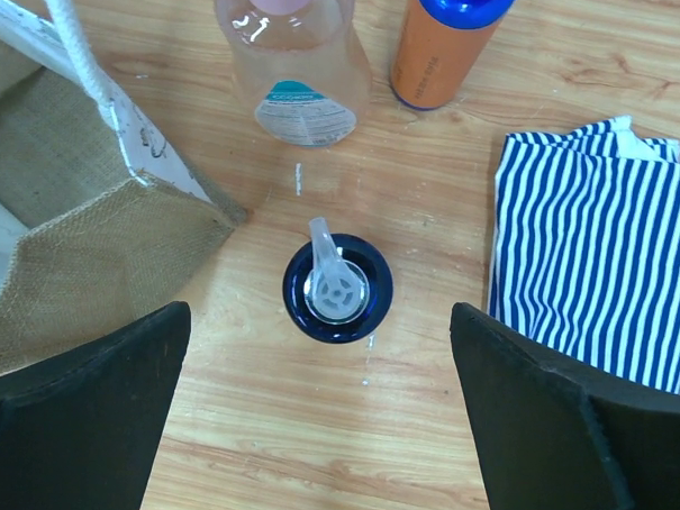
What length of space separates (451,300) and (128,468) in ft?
0.924

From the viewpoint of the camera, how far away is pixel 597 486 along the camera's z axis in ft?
0.219

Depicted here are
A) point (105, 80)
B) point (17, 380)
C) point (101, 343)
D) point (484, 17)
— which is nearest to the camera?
point (17, 380)

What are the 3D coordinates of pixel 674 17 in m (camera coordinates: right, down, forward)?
(0.270, -0.192, 0.352)

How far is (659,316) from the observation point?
12.96 inches

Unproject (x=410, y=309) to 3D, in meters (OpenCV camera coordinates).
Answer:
(0.057, 0.044, 0.350)

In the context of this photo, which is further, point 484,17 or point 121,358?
point 484,17

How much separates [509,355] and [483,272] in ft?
0.865

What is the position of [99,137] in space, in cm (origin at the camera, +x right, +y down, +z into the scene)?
(-19.8, -9.7, 35.6)

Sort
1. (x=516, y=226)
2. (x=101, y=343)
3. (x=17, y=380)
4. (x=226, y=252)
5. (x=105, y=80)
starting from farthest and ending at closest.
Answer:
(x=226, y=252), (x=516, y=226), (x=105, y=80), (x=101, y=343), (x=17, y=380)

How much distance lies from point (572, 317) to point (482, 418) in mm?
255

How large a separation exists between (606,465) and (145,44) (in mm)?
413

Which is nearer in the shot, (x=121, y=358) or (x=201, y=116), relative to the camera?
(x=121, y=358)

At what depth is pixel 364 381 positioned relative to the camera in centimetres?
34.9

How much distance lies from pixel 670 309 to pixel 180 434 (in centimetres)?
39.4

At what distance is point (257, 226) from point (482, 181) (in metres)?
0.185

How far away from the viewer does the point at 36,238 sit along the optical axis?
199 millimetres

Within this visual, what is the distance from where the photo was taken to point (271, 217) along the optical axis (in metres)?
0.354

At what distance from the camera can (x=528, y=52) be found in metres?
0.354

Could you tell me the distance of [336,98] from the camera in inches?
9.96

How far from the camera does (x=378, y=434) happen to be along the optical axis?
348 millimetres

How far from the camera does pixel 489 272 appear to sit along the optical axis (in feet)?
1.117

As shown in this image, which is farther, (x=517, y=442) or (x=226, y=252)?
(x=226, y=252)
